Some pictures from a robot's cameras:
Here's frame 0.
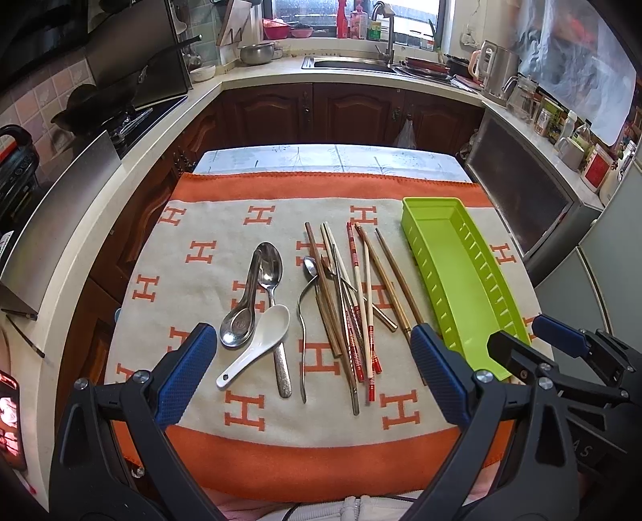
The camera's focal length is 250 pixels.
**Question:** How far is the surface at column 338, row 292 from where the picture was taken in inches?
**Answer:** 12.0 inches

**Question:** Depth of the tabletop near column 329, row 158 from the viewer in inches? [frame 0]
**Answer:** 20.2 inches

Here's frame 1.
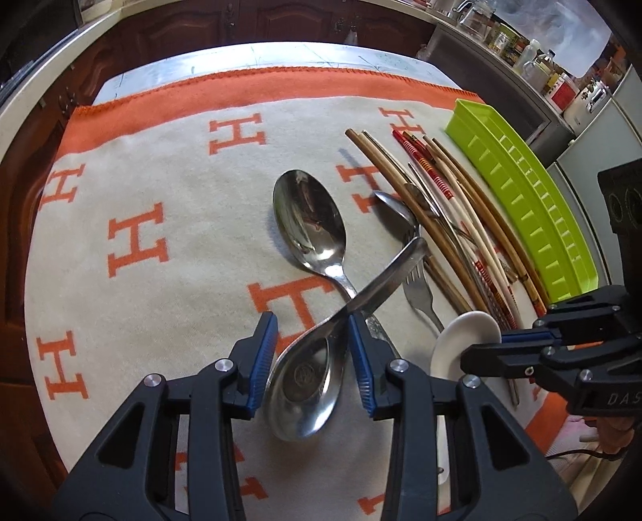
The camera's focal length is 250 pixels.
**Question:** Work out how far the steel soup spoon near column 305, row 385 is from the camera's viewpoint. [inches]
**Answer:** 4.1 inches

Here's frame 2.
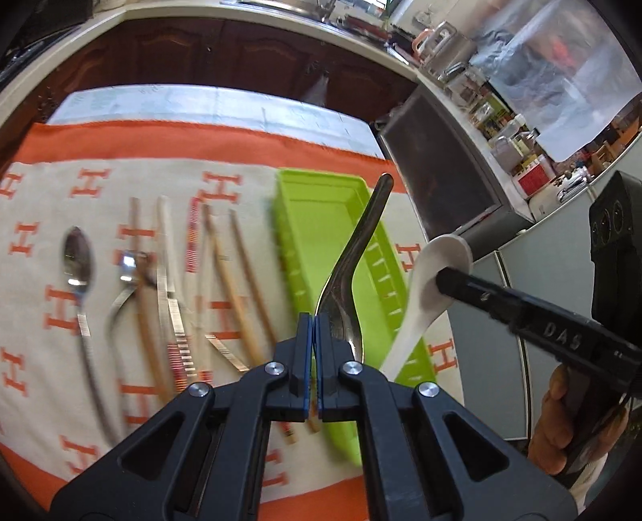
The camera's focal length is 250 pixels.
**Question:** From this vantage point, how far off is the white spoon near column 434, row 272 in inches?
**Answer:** 5.2 inches

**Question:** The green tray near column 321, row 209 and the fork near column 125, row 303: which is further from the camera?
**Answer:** the green tray

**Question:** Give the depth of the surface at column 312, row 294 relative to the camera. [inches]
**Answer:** 7.8 inches

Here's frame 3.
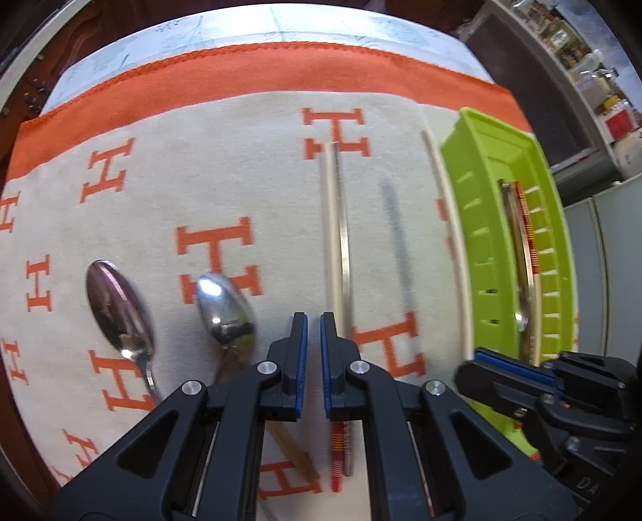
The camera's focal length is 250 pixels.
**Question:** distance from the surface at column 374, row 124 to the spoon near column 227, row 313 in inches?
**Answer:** 6.2 inches

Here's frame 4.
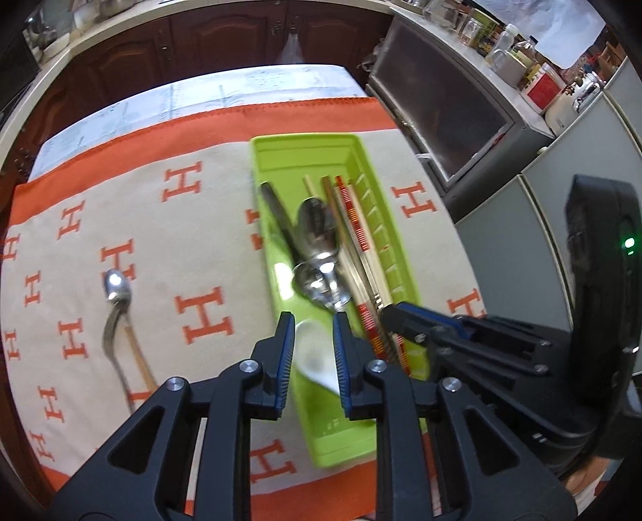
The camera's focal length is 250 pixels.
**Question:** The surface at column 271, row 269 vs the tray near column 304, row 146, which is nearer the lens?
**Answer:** the surface at column 271, row 269

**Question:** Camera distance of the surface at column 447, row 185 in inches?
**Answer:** 23.7 inches

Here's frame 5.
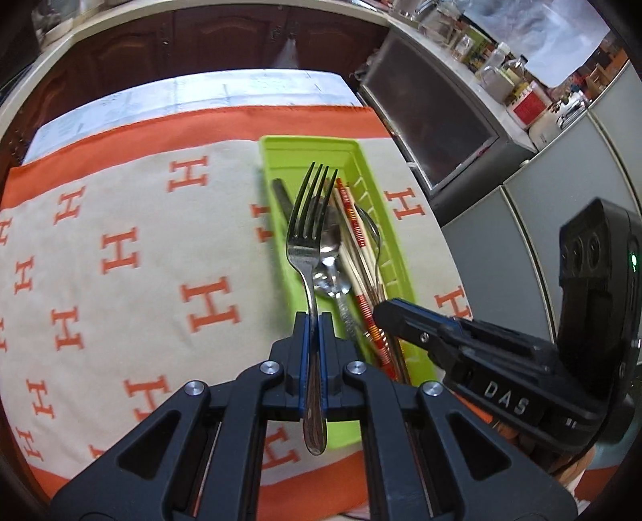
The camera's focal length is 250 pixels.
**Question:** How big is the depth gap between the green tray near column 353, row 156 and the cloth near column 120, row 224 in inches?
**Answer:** 3.1 inches

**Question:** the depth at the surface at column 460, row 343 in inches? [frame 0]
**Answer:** 8.8 inches

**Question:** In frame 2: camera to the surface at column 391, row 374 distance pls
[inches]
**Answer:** 5.7 inches

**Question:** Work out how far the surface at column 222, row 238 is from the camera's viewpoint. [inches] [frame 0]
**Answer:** 14.4 inches

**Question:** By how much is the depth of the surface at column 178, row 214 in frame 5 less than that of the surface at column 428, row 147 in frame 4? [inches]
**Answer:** 16.1 inches

